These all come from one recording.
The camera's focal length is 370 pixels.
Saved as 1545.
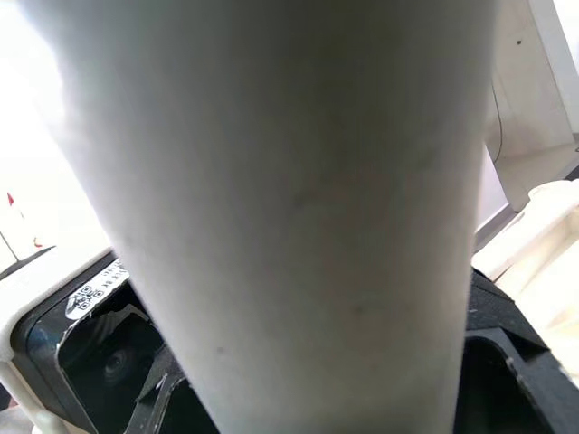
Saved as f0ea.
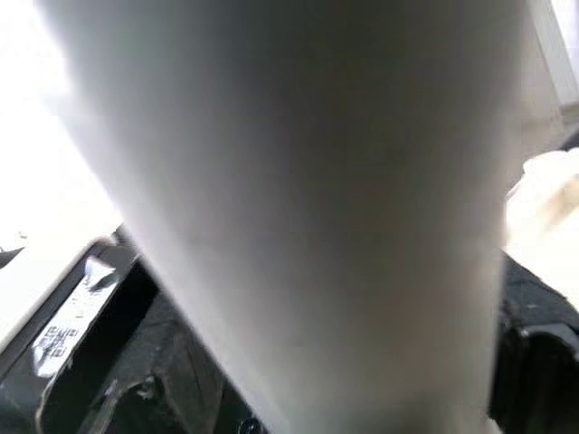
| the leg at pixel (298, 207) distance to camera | 3.9 cm |
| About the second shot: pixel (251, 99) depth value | 3.6 cm |
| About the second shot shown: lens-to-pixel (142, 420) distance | 5.2 cm |
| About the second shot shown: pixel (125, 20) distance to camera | 3.5 cm |
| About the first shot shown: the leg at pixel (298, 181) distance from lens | 4.5 cm |
